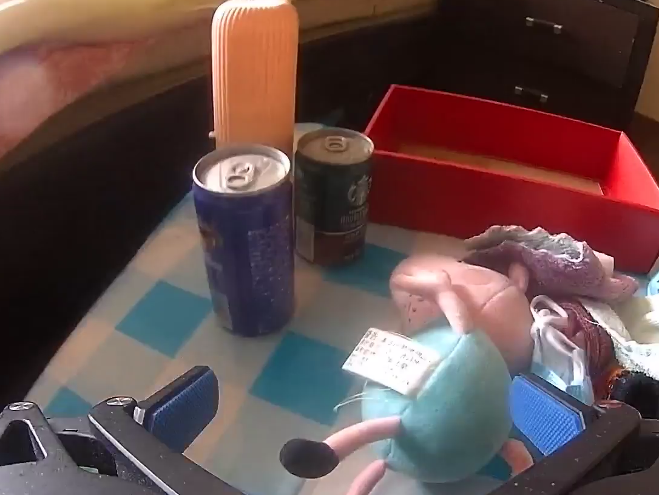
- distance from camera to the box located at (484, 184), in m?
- ~0.351 metres
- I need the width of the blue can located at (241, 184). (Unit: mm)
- ~49 millimetres
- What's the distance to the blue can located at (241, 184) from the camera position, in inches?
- ~8.6 inches
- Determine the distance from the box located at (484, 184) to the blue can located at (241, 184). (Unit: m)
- ~0.206 metres
